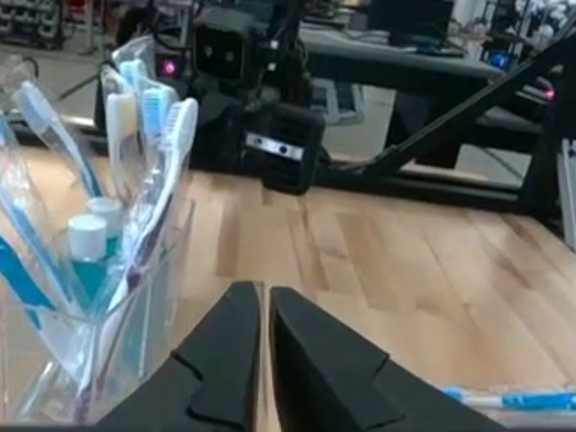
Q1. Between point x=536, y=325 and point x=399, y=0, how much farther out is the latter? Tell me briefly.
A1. That's about 31.1 inches.

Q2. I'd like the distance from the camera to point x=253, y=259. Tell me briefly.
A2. The camera is 22.4 inches from point x=253, y=259.

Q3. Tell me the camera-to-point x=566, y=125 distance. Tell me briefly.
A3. Estimated at 30.4 inches.

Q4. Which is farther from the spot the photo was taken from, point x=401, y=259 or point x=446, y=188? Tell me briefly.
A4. The farther one is point x=446, y=188.

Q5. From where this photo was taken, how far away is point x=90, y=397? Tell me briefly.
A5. That's 12.0 inches.

